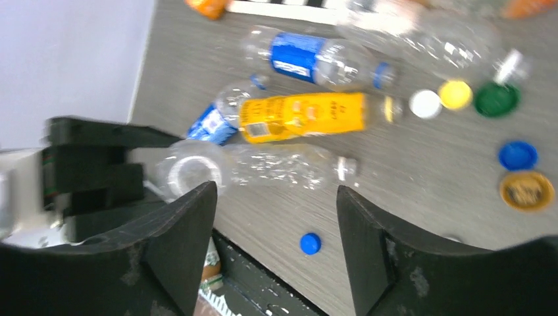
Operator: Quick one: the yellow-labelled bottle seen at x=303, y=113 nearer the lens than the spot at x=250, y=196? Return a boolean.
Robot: true
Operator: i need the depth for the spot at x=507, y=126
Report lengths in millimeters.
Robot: 297mm
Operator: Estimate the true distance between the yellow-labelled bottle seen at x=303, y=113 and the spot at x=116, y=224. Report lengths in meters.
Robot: 0.235m
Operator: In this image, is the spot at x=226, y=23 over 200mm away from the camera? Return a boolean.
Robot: true
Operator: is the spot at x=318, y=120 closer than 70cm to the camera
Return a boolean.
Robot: true
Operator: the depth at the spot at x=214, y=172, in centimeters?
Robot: 20.4cm
